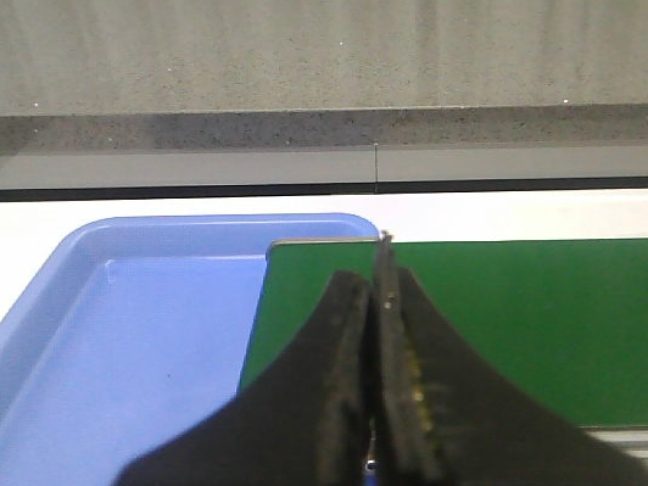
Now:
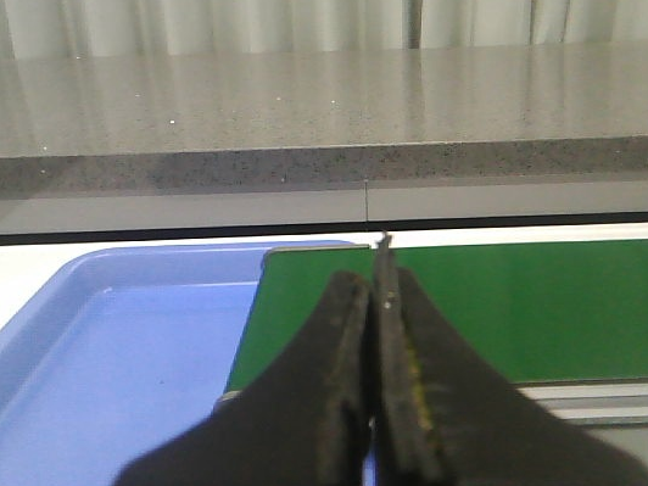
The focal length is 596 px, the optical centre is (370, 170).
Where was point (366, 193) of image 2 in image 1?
[375, 154]
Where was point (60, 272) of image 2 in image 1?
[61, 245]
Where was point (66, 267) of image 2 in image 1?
[67, 240]
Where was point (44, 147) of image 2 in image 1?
[35, 104]
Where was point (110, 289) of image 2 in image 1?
[113, 260]
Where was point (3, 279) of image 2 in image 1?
[4, 246]
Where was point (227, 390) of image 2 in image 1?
hidden
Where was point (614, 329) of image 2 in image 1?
[635, 358]
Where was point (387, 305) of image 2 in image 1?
on the gripper
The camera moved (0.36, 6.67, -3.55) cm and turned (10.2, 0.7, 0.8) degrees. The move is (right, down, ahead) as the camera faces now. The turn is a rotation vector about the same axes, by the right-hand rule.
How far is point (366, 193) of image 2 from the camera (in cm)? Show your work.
Same point in image 1: (375, 154)
Lens distortion: small
With the camera's turn undone = (375, 154) rotated by (-10.2, -0.7, -0.8) degrees = (368, 261)
Shift in y = 261 - 193 = 68 px
Pixels from centre = 261 - 170 = 91 px
Depth = (focal length × move down - pixels from centre × move ahead) / shift = (596 × 6.67 - 91 × (-3.55)) / 68 = (3975.32 - (-323.05)) / 68 = 4298.37 / 68 = 63.2 cm
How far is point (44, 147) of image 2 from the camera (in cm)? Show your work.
Same point in image 1: (35, 104)
Lens distortion: small
With the camera's turn undone = (35, 104) rotated by (-10.2, -0.7, -0.8) degrees = (26, 215)
Shift in y = 215 - 147 = 68 px
Pixels from centre = 215 - 170 = 45 px
Depth = (focal length × move down - pixels from centre × move ahead) / shift = (596 × 6.67 - 45 × (-3.55)) / 68 = (3975.32 - (-159.75)) / 68 = 4135.07 / 68 = 60.8 cm
